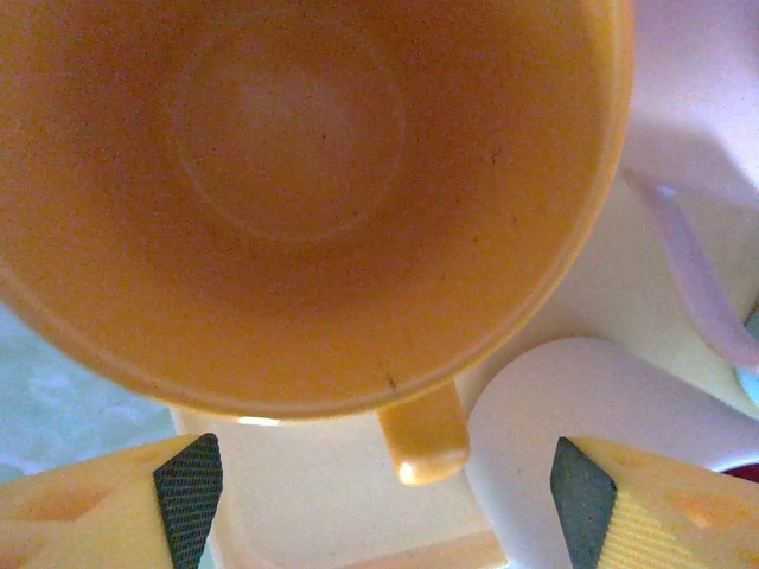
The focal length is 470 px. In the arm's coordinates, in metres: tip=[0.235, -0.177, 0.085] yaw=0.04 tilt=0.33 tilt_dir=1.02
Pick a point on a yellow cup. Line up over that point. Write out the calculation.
Yellow cup: pixel (286, 210)
Spot straight below the gripper: (384, 429)
Gap right in the picture: about -0.019 m
Gap up in the picture: about 0.040 m
Picture right, in the arm's axes = (cos(yaw), sin(yaw)) = (cos(0.04), sin(0.04)) = (0.999, 0.040)
Picture up, in the arm's axes = (-sin(yaw), cos(yaw)) = (-0.040, 0.999)
Move = gap right * picture right + gap up * picture up = -0.019 * (0.999, 0.040) + 0.040 * (-0.040, 0.999) = (-0.021, 0.039) m
New position = tip + move = (0.235, -0.177) + (-0.021, 0.039) = (0.214, -0.138) m
Distance to move = sqrt((-0.021)^2 + 0.039^2) = 0.044 m
Lined up before moving (within 0.02 m)? 0.044 >= 0.02, so no
